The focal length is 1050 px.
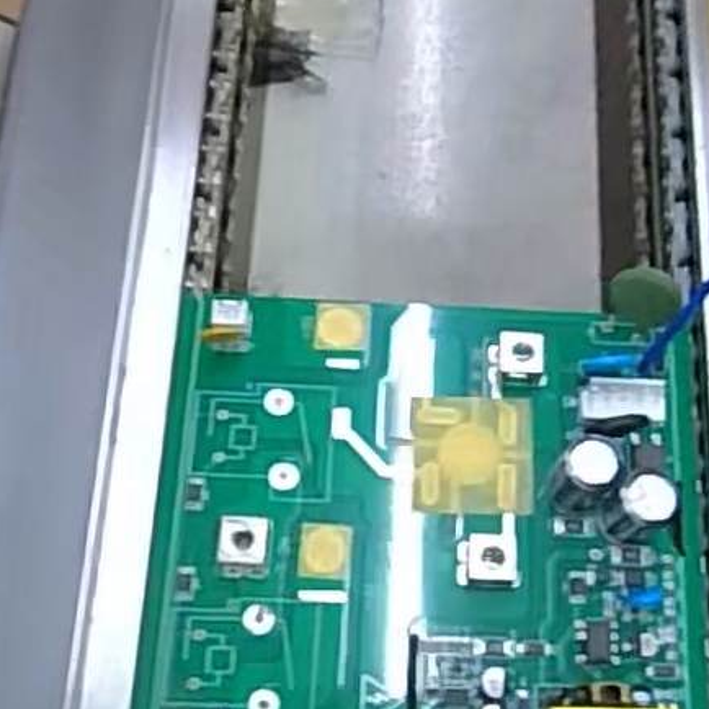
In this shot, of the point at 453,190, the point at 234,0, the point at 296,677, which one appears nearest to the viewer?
the point at 296,677

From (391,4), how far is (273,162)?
0.080m

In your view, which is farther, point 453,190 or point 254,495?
point 453,190

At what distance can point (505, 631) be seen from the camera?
22.9 cm

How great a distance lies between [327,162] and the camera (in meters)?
0.391

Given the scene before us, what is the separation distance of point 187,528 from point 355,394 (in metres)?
0.049

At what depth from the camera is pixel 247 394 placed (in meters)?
0.249

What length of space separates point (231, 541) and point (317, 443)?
1.25 inches

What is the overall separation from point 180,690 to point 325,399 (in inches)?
2.80

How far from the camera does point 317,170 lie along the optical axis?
0.391 m

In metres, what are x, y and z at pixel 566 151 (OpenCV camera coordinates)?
(0.078, -0.075, 0.386)

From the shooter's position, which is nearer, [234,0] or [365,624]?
[365,624]

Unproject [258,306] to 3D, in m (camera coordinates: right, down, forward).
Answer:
(-0.023, -0.012, 0.256)

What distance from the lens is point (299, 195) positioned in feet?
1.284

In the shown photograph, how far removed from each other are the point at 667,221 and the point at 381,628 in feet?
0.418

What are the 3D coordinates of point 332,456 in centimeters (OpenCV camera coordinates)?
(-0.5, 2.4, 24.4)

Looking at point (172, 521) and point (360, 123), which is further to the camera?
point (360, 123)

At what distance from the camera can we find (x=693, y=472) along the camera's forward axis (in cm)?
24.5

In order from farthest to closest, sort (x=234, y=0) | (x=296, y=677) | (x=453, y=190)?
(x=453, y=190), (x=234, y=0), (x=296, y=677)

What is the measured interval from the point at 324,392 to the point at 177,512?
43 millimetres

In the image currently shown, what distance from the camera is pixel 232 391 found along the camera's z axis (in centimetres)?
24.9

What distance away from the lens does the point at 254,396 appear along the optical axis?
0.249m

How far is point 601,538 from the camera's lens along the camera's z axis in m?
0.235
